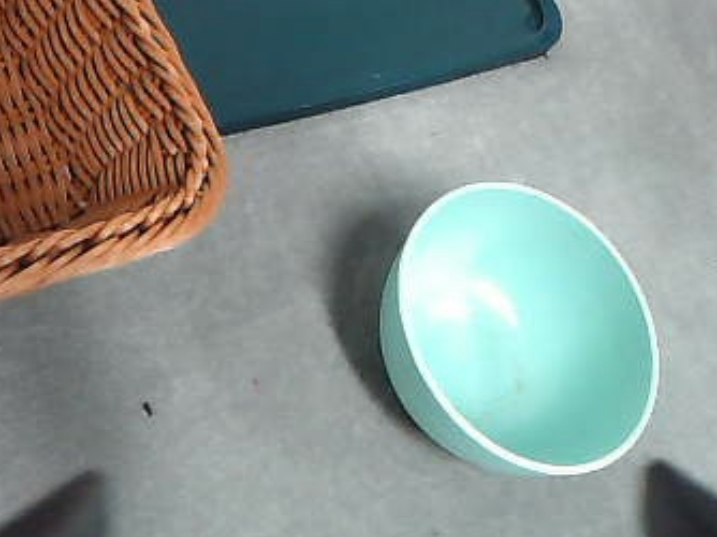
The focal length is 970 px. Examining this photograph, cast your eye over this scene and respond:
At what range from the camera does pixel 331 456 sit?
0.378 metres

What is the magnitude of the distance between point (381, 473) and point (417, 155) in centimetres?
15.6

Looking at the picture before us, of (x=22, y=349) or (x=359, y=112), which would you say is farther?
(x=359, y=112)

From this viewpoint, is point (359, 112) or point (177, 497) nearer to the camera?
point (177, 497)

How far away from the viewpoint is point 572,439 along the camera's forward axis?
390 millimetres

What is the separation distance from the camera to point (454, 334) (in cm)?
42.7

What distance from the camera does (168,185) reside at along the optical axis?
33.1 cm

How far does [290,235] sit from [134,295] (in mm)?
74

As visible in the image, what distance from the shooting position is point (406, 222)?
44.3 centimetres

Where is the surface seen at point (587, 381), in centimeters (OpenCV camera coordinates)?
(9.8, 4.8, 41.4)

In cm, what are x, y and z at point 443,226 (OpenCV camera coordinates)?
(3.6, -1.8, 40.8)

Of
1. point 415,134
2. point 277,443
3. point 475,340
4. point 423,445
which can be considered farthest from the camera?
point 415,134

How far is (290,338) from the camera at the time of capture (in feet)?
1.284

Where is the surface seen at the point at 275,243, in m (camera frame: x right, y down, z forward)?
(-0.034, -0.010, 0.406)

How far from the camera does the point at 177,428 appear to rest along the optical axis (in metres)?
0.355

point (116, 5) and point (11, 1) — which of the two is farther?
point (11, 1)

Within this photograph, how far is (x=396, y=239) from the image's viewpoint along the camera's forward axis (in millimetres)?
436

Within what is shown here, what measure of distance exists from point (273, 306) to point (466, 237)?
0.092m

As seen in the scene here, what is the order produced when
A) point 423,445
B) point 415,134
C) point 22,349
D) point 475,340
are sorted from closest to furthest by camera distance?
point 22,349 → point 423,445 → point 475,340 → point 415,134

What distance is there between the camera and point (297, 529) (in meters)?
0.360

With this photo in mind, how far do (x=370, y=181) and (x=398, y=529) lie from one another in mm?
155

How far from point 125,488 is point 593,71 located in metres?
0.347

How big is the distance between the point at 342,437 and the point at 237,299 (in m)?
0.068
